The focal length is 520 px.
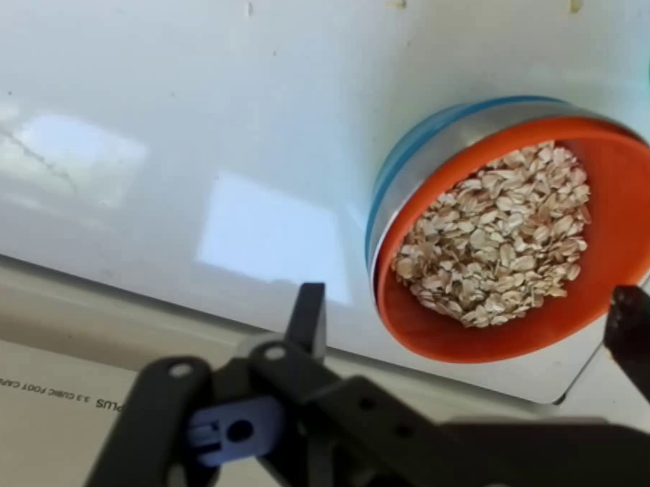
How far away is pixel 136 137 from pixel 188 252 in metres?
0.058

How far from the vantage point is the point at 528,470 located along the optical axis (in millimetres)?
81

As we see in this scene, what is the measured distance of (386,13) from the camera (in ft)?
0.720

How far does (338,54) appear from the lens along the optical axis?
22.5cm

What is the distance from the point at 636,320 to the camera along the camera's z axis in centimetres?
13.6

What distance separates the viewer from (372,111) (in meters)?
0.236

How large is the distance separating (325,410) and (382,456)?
0.56 inches

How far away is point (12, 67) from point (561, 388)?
332 millimetres

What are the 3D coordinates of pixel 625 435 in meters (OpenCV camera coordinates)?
(0.053, 0.034, 0.089)

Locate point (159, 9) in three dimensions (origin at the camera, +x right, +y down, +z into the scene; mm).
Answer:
(-64, -92, 212)

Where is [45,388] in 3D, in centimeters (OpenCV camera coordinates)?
(-11.9, 6.2, 23.4)

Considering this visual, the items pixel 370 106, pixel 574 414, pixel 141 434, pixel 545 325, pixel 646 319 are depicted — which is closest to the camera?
pixel 141 434

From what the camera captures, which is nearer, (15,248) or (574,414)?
(15,248)

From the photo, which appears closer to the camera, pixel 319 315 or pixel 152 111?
pixel 319 315

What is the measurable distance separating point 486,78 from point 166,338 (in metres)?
0.202

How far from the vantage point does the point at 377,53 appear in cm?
22.6

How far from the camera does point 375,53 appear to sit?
22.6cm

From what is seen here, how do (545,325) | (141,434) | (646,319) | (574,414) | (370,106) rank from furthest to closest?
(574,414), (370,106), (545,325), (646,319), (141,434)

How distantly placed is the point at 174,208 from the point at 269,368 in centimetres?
15.4

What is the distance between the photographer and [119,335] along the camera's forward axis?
271 millimetres

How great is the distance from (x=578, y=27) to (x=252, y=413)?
22.0cm

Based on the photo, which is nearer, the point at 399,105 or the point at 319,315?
the point at 319,315

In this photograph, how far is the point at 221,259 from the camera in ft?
0.856
